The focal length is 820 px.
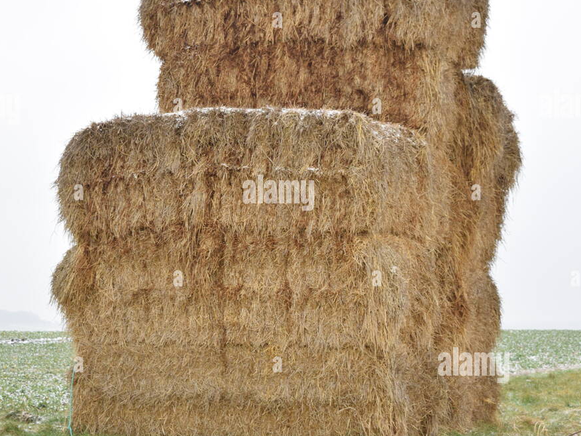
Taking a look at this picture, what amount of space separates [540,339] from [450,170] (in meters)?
26.4

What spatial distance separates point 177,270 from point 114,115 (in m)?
2.25

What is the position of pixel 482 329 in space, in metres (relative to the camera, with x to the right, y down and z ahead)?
(3.10, 1.80, 13.20)

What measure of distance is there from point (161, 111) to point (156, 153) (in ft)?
10.7

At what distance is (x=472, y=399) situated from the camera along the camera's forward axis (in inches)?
499

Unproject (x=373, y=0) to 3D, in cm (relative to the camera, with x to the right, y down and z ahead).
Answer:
(121, -315, 1186)

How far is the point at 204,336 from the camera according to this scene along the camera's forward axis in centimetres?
1026

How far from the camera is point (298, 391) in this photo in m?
9.99

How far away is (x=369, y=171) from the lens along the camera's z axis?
31.8 ft

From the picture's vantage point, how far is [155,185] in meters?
10.4

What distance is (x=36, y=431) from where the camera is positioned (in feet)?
35.1

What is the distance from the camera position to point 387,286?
9.66 metres

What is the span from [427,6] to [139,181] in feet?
15.8

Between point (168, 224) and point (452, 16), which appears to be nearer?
point (168, 224)

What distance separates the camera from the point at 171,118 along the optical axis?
10.4m

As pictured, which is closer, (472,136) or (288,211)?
(288,211)

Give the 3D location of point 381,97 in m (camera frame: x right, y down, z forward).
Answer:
(1.34, -1.77, 12.00)

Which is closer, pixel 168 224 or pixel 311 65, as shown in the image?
pixel 168 224

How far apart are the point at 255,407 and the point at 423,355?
2551 millimetres

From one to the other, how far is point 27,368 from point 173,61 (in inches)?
374

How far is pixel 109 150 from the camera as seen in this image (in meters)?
10.6
